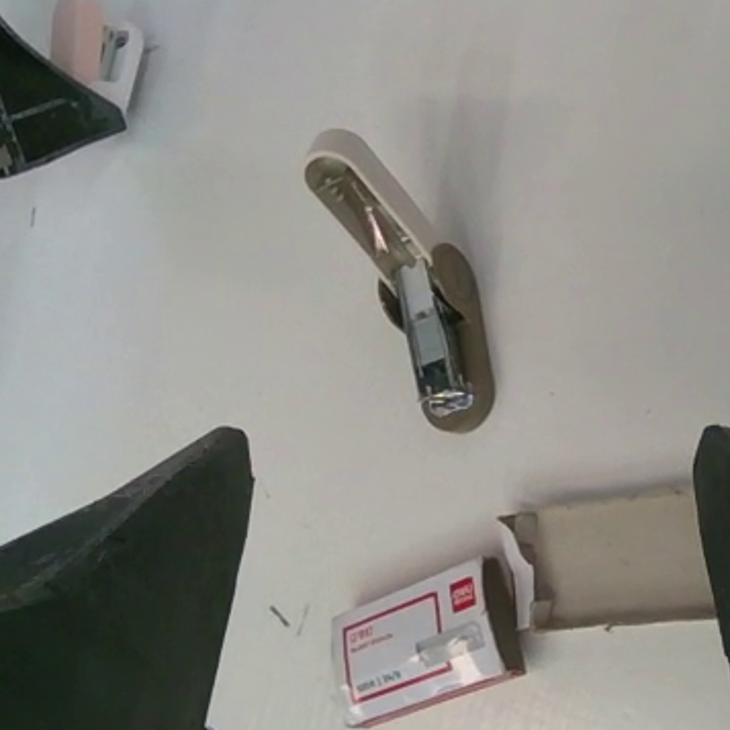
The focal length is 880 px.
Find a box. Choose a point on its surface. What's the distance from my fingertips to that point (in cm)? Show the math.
Where the fingertips would meet: pixel (471, 444), depth ≈ 14.9 cm
Box: pixel (422, 643), depth ≈ 28.8 cm
Forward = object depth - fingertip depth = 28.8 - 14.9 = 13.9 cm
Right of the fingertips ≈ -1.8 cm
Down from the fingertips ≈ 8.1 cm
Straight-line distance = √(forward² + right² + down²) = √(13.9² + (-1.8)² + 8.1²) = 16.2 cm
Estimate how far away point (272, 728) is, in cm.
33.5
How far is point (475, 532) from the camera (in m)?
0.305
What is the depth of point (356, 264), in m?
0.363
